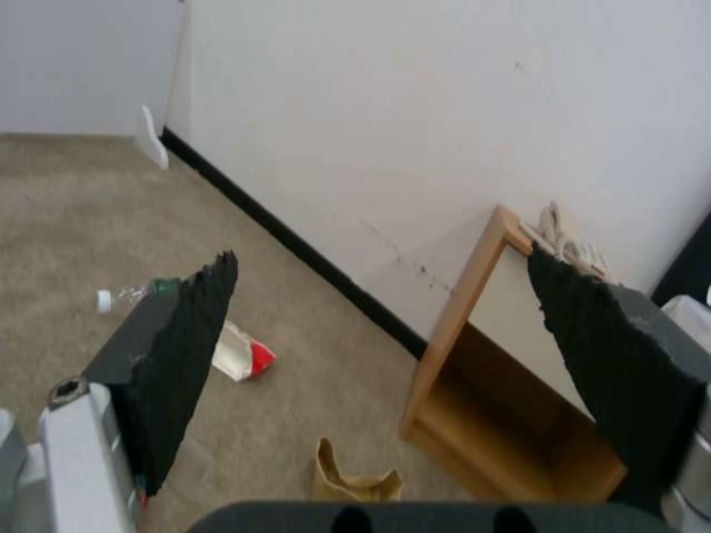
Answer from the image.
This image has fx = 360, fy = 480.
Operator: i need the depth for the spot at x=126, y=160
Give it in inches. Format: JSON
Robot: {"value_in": 43.6}
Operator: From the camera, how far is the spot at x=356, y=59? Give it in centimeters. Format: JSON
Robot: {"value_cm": 103.0}
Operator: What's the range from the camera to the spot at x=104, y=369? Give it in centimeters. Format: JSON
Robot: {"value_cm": 7.1}
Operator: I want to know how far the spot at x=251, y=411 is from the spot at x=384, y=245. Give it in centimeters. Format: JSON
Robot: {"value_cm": 57.6}
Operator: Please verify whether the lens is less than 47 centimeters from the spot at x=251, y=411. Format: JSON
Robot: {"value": false}
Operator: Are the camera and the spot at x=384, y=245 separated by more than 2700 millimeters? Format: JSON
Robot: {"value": false}
